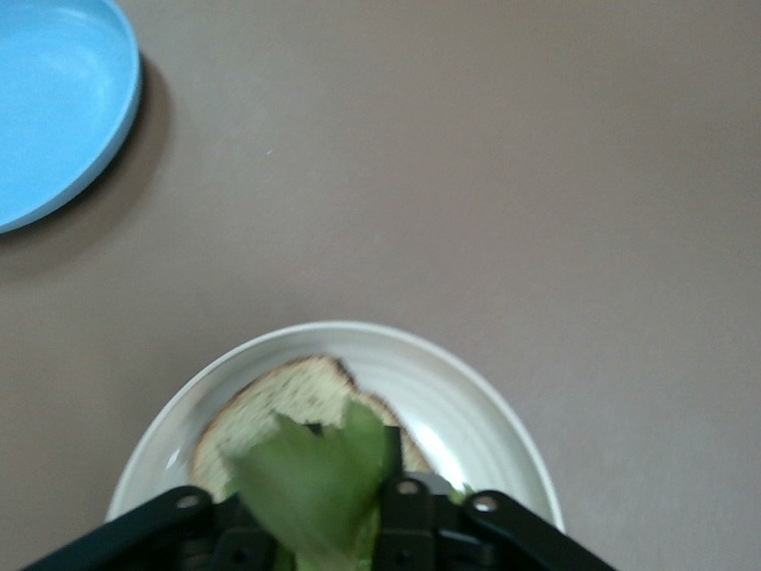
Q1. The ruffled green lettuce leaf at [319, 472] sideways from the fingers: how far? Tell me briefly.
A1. 0.5 centimeters to the left or so.

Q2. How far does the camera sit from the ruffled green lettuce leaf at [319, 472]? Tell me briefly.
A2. Maybe 11.2 centimeters.

